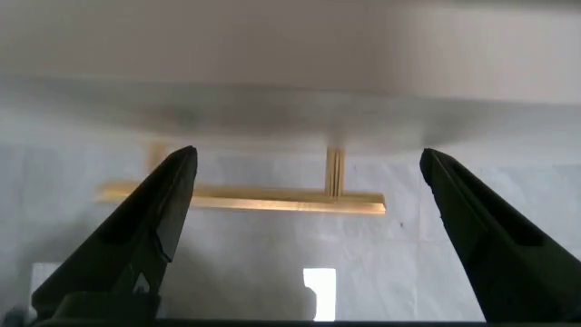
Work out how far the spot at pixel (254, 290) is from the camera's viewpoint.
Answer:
57.4 cm
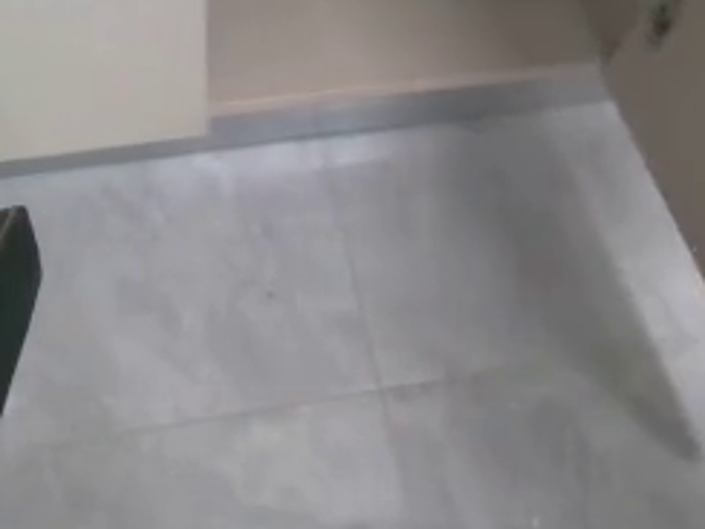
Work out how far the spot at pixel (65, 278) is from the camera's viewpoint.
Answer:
83.5 cm
